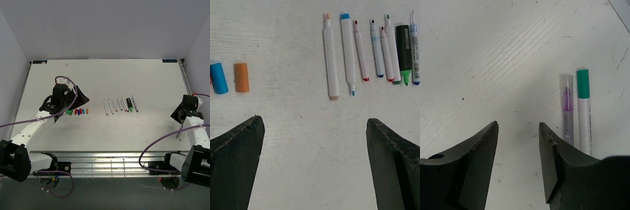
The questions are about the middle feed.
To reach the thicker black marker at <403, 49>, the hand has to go right.
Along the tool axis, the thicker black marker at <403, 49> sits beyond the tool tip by 230 millimeters.
